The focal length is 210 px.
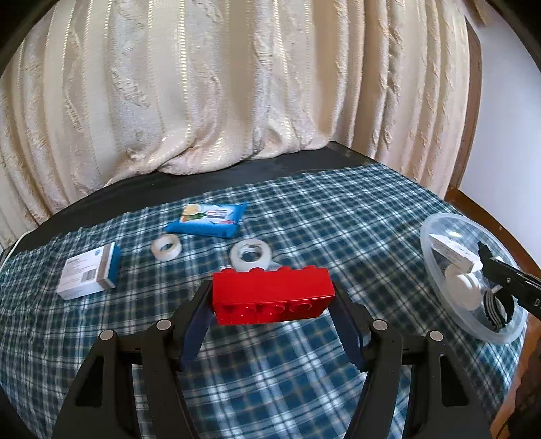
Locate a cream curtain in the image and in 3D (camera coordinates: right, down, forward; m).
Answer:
[237,84], at (-0.070, -0.297, 0.351)

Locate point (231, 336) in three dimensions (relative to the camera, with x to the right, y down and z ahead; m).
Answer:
(-0.034, 0.092, 0.160)

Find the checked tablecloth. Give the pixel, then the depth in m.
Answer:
(304,371), 0.135 m

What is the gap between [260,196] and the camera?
13.16 inches

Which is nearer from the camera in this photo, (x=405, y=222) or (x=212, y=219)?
(x=212, y=219)

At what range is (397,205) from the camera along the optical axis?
314mm

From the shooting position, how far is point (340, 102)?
45.1 cm

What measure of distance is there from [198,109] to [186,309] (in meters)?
0.410

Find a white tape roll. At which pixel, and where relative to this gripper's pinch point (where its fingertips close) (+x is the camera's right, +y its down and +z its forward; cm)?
(250, 255), offset (-2.3, -0.5, 10.2)

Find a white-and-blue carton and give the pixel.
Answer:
(90, 272)

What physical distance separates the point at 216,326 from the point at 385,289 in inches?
6.87

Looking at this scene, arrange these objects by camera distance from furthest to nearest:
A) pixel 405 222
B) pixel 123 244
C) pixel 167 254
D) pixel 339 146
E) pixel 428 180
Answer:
pixel 428 180 → pixel 339 146 → pixel 405 222 → pixel 123 244 → pixel 167 254

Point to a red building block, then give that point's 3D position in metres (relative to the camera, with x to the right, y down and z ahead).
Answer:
(272,294), at (0.001, 0.033, 0.101)

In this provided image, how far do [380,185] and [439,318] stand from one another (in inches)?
11.48

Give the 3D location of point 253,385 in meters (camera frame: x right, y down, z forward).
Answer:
(-0.014, 0.120, 0.126)

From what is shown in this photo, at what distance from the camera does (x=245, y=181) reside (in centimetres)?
37.9

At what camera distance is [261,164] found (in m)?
0.440

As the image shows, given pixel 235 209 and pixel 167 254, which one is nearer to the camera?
pixel 167 254

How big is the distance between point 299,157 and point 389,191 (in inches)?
8.81

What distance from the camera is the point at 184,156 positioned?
394 millimetres

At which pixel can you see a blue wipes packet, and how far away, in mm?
(208,220), 253 mm

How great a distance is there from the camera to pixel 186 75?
1.019 ft

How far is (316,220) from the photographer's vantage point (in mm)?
283
